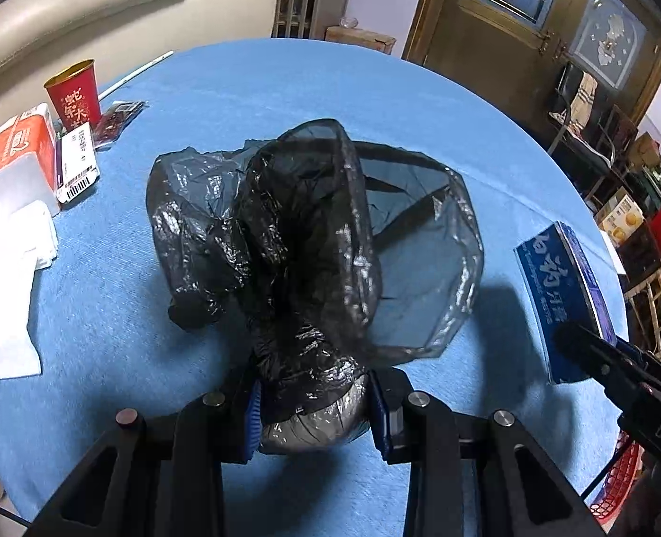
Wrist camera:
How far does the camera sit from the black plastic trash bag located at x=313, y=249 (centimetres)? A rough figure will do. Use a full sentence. The photo places the black plastic trash bag located at x=313, y=249 at a depth of 7 centimeters.
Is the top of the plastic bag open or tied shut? open
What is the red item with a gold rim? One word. cup
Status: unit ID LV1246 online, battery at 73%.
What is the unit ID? LV1246
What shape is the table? The table is round.
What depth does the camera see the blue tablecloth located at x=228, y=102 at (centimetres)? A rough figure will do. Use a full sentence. The z-distance from the camera to the blue tablecloth located at x=228, y=102 is 26 centimeters.
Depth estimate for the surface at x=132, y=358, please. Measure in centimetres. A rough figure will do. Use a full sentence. The distance between the lens and the surface at x=132, y=358 is 12 centimeters.
